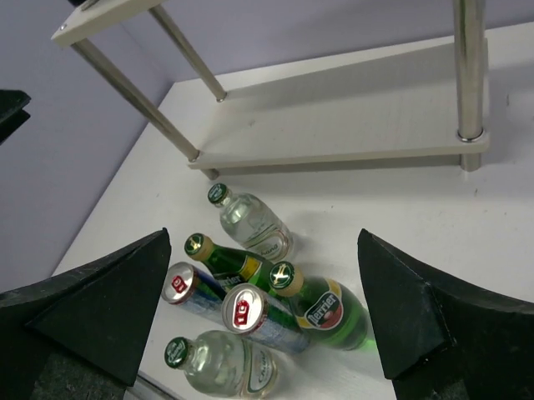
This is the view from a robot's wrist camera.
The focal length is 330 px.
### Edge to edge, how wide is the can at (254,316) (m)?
About 0.046 meters.

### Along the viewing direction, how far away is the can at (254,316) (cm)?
About 32.4 centimeters from the camera.

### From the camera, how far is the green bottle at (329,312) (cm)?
The camera is 30.6 centimeters from the green bottle at (329,312).

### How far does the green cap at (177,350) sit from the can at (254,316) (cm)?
It's about 7.8 centimeters.

